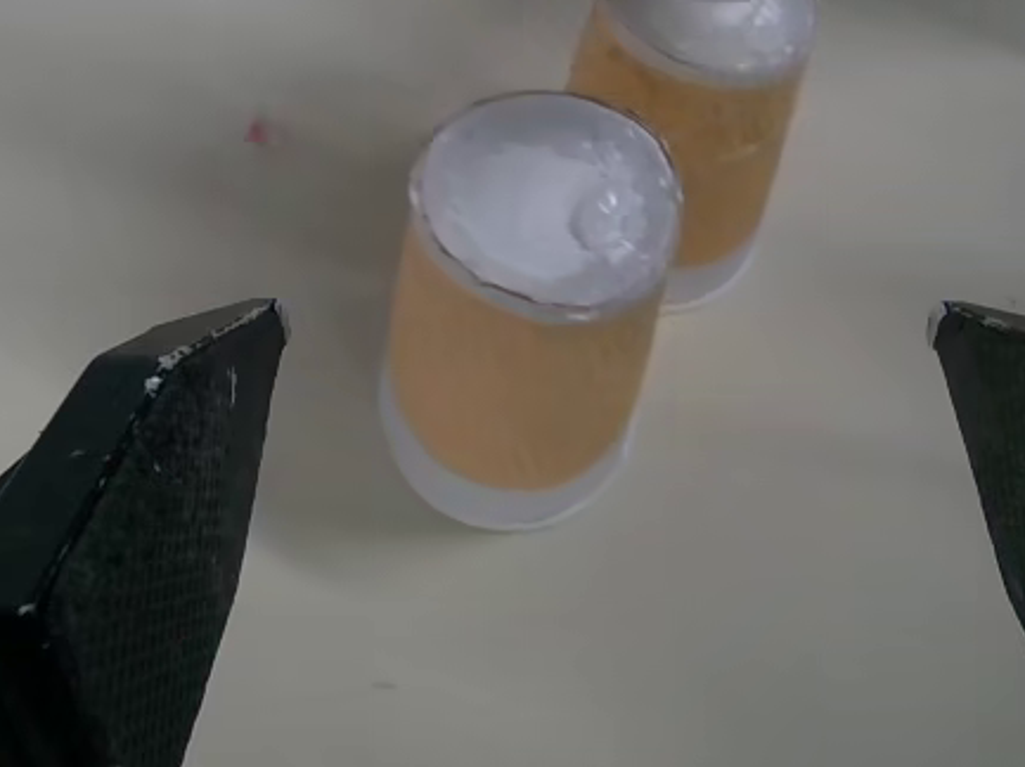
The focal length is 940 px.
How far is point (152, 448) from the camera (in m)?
0.07
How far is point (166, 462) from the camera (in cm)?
7.1
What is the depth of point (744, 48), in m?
0.21
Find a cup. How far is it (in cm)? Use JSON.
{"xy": [548, 200], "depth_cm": 17.4}
